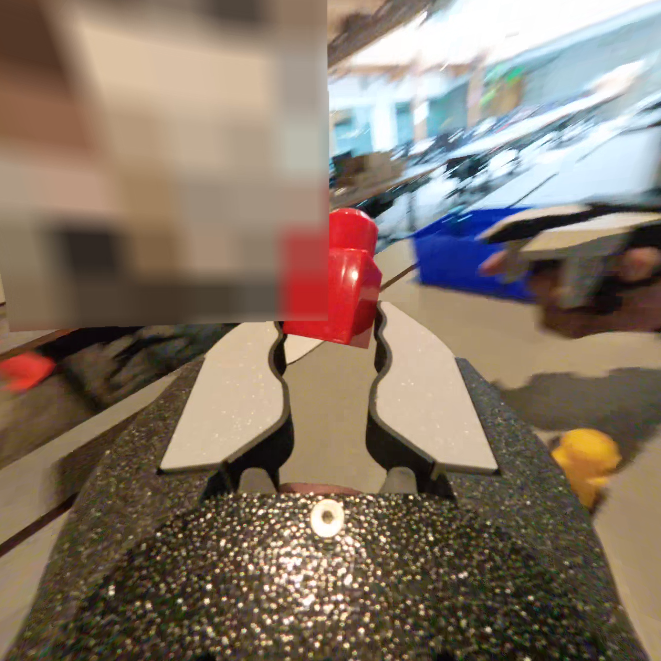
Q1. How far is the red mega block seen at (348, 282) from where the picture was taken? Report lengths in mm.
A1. about 108 millimetres

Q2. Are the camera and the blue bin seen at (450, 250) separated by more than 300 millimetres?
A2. yes

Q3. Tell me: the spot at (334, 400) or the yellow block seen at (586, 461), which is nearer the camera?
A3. the yellow block seen at (586, 461)

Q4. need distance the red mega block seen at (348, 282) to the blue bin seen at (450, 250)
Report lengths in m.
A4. about 0.494 metres

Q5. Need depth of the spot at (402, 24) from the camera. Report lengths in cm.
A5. about 473.3 centimetres

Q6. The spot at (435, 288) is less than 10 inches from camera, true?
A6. no

